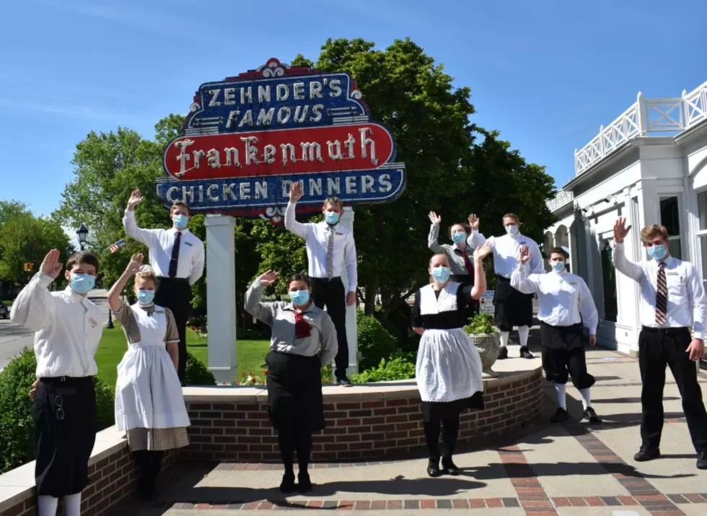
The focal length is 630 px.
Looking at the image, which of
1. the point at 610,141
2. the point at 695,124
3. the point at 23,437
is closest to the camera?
the point at 23,437

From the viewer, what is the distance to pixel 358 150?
28.0 feet

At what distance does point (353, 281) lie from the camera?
284 inches

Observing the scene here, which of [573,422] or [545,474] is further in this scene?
[573,422]

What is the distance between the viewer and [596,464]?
19.6 ft

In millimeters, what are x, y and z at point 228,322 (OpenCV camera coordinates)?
(-1744, 904, 8820)

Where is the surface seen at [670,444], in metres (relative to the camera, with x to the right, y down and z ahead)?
(3.28, 1.92, 6.54)

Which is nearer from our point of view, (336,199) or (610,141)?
(336,199)

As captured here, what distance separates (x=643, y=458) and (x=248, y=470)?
12.4 feet

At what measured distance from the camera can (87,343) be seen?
4.40m

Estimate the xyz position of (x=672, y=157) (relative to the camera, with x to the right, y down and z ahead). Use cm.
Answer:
(794, -250, 1579)

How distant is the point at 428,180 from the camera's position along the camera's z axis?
62.2ft

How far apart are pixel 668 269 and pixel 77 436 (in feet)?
17.1

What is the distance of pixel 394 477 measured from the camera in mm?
5789

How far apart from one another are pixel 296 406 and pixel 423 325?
4.63ft

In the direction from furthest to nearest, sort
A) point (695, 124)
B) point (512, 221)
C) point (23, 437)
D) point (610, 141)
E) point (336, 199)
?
1. point (610, 141)
2. point (695, 124)
3. point (512, 221)
4. point (336, 199)
5. point (23, 437)

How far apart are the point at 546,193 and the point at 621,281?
244 inches

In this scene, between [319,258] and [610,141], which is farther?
[610,141]

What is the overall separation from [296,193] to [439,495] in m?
3.39

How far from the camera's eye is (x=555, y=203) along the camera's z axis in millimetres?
27844

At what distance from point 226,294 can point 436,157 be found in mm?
12293

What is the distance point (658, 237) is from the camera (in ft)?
19.2

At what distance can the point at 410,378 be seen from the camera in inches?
297
